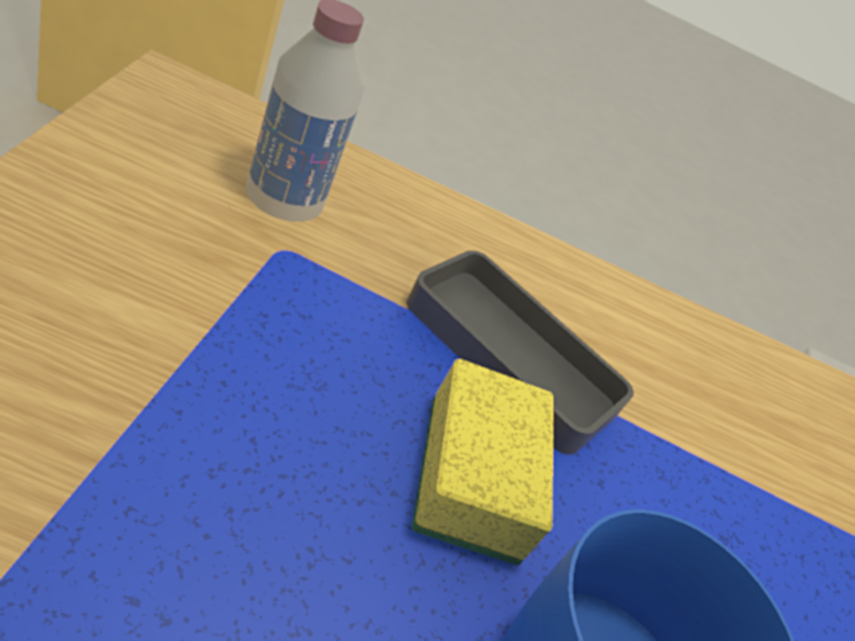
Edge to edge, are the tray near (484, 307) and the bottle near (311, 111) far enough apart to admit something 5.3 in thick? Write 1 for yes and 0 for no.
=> 0
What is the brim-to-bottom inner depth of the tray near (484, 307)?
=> 0.8 in.
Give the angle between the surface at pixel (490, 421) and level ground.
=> 0°.
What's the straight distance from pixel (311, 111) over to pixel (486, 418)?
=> 9.0 in.
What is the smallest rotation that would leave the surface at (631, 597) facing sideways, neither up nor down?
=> 5°.
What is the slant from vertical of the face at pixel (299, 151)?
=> 0°.
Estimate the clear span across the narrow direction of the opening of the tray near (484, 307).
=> 2.7 in.
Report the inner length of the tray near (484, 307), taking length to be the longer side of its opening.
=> 5.9 in.
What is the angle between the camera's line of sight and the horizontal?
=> 40°.
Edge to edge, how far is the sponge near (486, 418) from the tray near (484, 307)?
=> 0.3 in.
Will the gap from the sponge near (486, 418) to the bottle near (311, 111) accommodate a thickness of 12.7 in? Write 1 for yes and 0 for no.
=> 0
